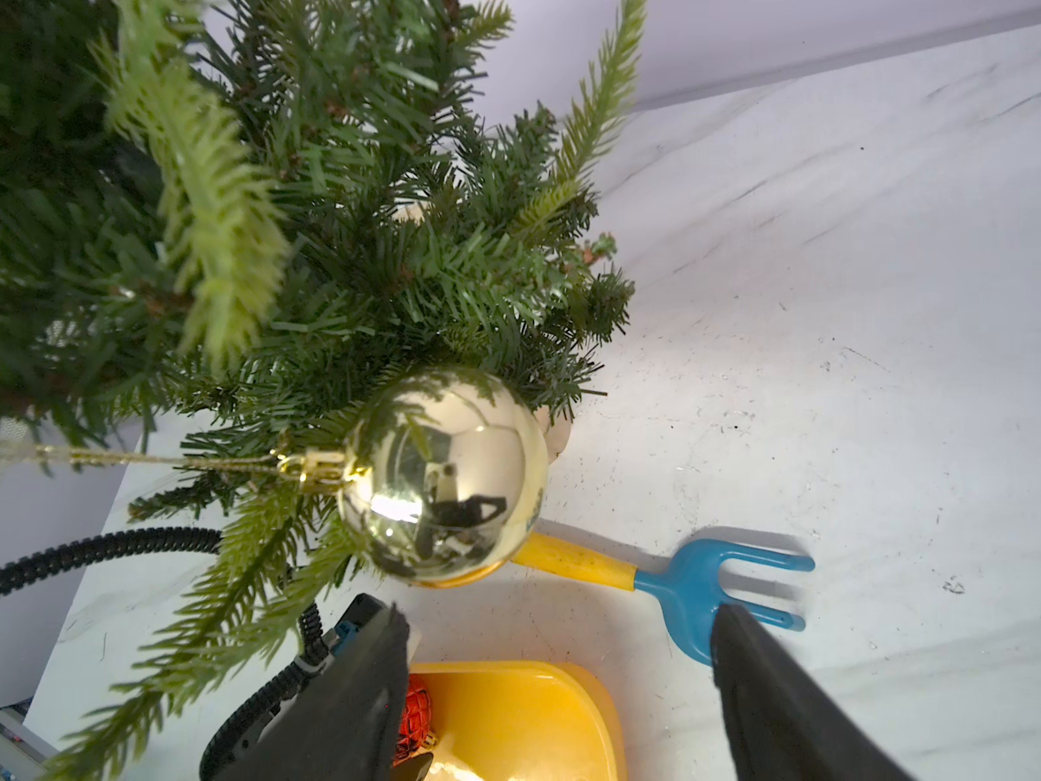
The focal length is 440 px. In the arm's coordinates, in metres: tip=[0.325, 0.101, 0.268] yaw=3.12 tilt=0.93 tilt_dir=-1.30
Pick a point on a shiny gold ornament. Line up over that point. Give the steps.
Shiny gold ornament: at (444, 478)
Spot straight below the gripper: (681, 604)
Error right in the picture ≈ -0.029 m
Error up in the picture ≈ 0.032 m
Picture right, in the arm's axes = (cos(yaw), sin(yaw)) = (cos(3.12), sin(3.12)) = (-1.000, 0.022)
Picture up, in the arm's axes = (-sin(yaw), cos(yaw)) = (-0.022, -1.000)
Move = error right * picture right + error up * picture up = -0.029 * (-1.000, 0.022) + 0.032 * (-0.022, -1.000) = (0.028, -0.033) m
Target = tip + move = (0.325, 0.101) + (0.028, -0.033) = (0.353, 0.068) m
Distance to move = sqrt(0.028^2 + (-0.033)^2) = 0.043 m
Already lined up (within 0.02 m)? 0.043 >= 0.02, so no
